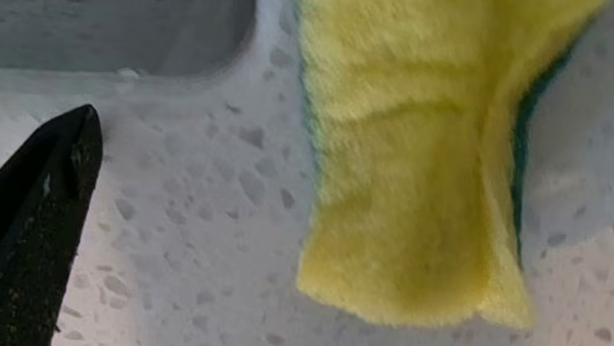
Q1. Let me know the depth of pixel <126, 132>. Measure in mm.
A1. 133 mm.

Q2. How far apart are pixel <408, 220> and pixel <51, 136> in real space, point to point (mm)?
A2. 60 mm

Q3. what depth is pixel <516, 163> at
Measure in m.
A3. 0.126 m from the camera.

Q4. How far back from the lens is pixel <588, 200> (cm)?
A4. Looks like 14.2 cm.

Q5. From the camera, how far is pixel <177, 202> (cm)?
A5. Roughly 13.9 cm.

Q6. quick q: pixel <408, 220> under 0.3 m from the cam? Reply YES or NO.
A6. YES.

